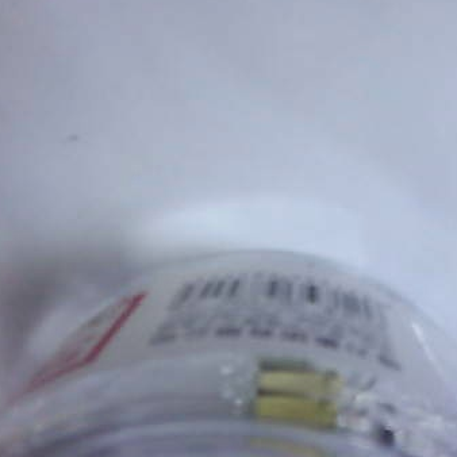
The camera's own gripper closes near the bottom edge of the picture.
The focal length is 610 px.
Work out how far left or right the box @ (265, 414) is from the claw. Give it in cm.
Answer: 0.4 cm right
